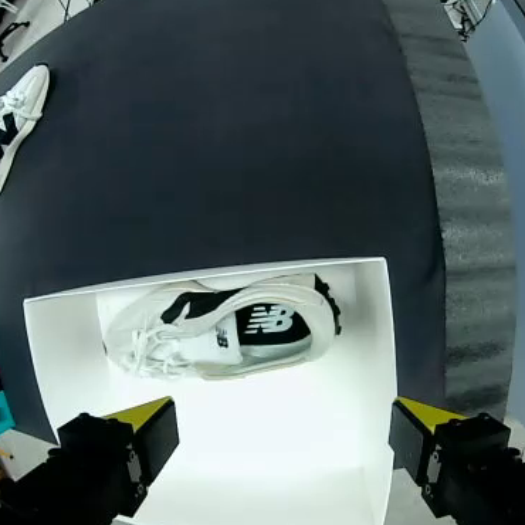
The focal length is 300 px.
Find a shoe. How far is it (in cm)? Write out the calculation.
Pixel: (189, 328)
Edge pixels: (219, 291), (224, 377)
Span in the image = sqrt((224 - 219)**2 + (377 - 291)**2) = 86 px
Physical span ~ 8.8 cm
Depth = focal length * physical span / span in the image = 300 * 8.8 / 86 = 30.7 cm
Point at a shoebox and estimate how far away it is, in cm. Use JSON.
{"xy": [280, 460], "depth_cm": 37.9}
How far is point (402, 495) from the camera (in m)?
0.364
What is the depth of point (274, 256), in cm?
35.6
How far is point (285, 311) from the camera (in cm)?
31.7
